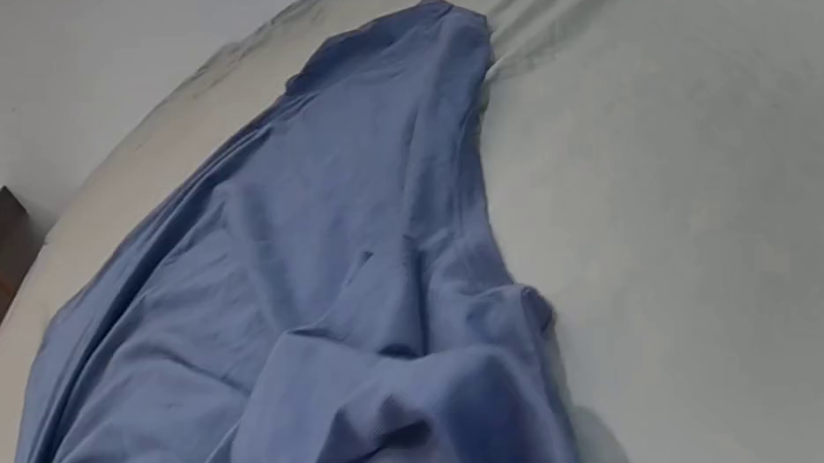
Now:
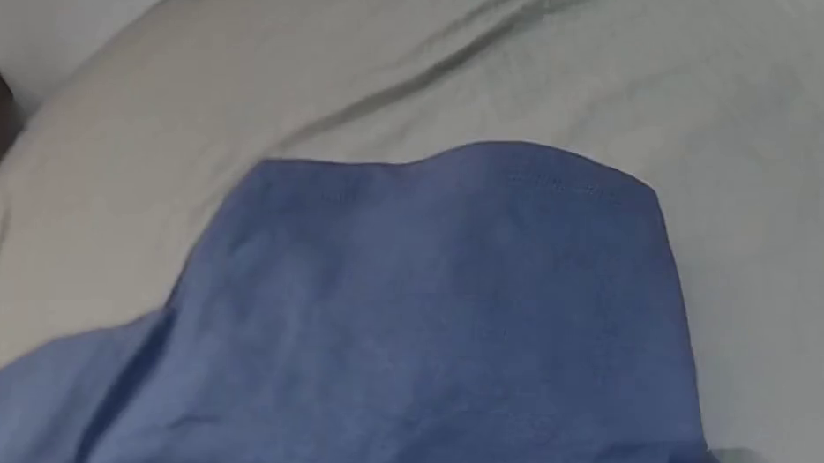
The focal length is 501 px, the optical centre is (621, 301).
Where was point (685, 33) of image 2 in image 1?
[648, 55]
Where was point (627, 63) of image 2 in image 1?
[602, 90]
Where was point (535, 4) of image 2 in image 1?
[514, 54]
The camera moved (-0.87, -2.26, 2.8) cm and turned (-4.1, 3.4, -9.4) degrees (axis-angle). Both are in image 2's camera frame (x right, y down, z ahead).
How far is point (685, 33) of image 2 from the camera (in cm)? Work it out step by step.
Same point in image 1: (648, 55)
Lens distortion: too large to triangulate
Estimated depth ≈ 26.1 cm
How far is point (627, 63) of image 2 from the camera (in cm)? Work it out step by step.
Same point in image 1: (602, 90)
Lens distortion: too large to triangulate
Estimated depth ≈ 24.5 cm
